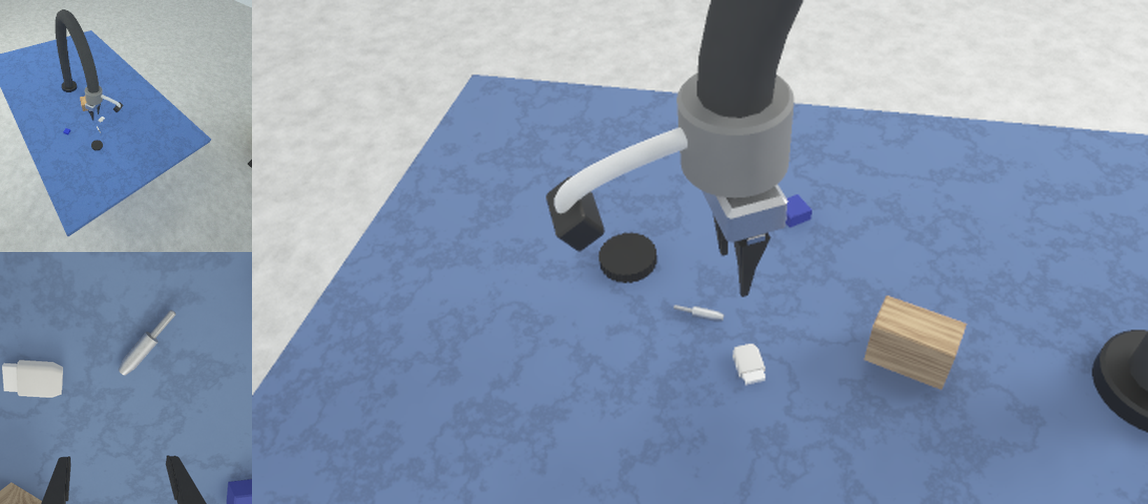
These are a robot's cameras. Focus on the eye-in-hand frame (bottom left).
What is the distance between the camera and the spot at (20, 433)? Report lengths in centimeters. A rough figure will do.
~22cm.
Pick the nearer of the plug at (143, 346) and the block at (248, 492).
The plug.
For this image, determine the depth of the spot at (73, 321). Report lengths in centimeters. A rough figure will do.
~18cm.
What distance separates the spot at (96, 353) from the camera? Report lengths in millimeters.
~196mm.
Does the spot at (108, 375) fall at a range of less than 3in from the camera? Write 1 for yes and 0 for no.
0
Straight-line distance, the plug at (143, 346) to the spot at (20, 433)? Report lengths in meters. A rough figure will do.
~0.11m.
